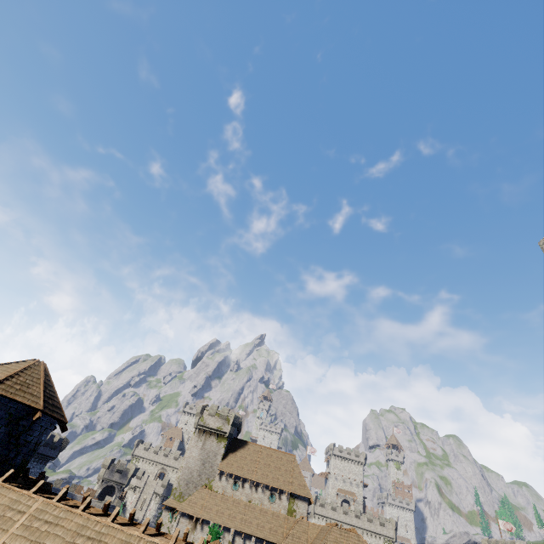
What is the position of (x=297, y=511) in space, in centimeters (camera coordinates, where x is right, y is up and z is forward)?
(381, -3631, 4128)

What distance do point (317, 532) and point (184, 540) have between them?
33902 millimetres

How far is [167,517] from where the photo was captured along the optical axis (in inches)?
1591

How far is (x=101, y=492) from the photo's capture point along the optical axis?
5778 cm

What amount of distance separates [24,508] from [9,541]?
3.54 ft

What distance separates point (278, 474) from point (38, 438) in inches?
1642

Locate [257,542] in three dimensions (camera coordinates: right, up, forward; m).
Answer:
(-2.01, -36.58, 36.75)

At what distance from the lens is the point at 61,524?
1016cm

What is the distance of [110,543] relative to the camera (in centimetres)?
984

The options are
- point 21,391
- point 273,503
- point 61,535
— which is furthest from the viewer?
point 273,503

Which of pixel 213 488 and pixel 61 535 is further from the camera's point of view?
pixel 213 488

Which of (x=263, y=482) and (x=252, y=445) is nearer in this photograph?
(x=263, y=482)

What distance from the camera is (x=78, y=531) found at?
10023mm

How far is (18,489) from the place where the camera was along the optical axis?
11.0m

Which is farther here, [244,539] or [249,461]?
[249,461]

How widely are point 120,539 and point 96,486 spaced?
2551 inches

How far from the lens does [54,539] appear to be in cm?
973

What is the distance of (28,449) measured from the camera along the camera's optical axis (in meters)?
13.4

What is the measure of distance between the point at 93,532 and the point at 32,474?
170 ft

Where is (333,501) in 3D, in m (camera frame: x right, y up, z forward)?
(15.87, -59.22, 70.06)

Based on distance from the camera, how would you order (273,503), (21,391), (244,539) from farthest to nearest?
(273,503), (244,539), (21,391)

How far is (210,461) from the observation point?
1778 inches

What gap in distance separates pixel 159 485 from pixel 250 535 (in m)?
42.7
